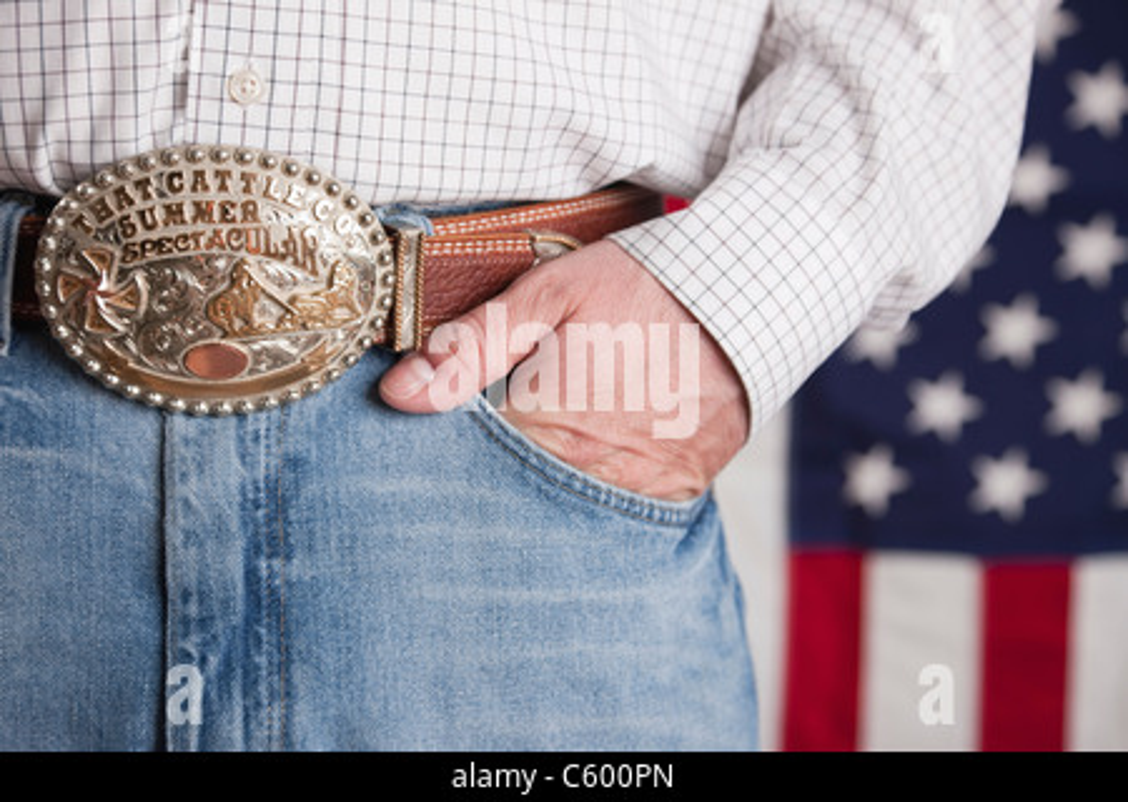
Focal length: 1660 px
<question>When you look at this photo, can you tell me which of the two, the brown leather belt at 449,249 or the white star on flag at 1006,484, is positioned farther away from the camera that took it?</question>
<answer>the white star on flag</answer>
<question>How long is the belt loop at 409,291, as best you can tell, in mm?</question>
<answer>about 37 millimeters</answer>
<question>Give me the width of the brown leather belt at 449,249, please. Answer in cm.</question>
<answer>about 3.2 centimeters</answer>
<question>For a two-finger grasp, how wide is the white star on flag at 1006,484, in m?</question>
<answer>about 0.038 meters</answer>
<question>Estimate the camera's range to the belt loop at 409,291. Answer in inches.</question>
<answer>about 20.3 inches</answer>
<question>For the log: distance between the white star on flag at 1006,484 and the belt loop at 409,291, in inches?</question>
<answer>about 18.5 inches</answer>
